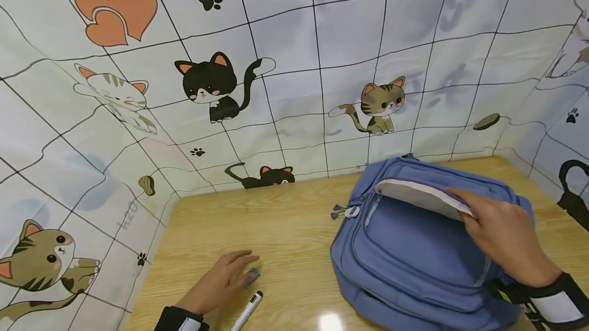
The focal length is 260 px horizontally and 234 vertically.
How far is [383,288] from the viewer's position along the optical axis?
0.458m

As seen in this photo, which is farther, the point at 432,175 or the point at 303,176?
the point at 303,176

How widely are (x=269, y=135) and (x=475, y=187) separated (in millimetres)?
493

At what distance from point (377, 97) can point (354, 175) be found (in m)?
0.273

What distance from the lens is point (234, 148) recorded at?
0.653m

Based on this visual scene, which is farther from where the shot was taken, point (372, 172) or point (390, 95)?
point (372, 172)

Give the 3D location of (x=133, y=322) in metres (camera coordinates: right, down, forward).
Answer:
(-0.333, 0.361, 0.535)

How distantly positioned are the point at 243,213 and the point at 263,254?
0.521ft

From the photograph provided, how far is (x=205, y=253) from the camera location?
0.657 meters

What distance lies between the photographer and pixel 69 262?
439mm

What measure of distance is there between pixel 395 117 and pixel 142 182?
0.665 metres

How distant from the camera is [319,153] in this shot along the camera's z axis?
725mm

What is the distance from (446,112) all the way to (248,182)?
57.3 cm

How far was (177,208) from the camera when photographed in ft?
2.614

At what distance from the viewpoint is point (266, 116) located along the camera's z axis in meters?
0.588

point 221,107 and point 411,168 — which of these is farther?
point 411,168

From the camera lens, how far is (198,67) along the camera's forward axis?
466mm

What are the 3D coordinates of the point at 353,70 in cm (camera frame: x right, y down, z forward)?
(12.0, -21.7, 53.0)

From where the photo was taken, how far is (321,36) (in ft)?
1.546

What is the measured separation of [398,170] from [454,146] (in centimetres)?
20.0

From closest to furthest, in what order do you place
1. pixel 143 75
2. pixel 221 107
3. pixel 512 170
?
pixel 143 75
pixel 221 107
pixel 512 170

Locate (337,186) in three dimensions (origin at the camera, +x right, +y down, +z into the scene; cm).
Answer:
(12.5, 6.9, 76.5)

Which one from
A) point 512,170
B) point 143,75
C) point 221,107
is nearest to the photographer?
point 143,75
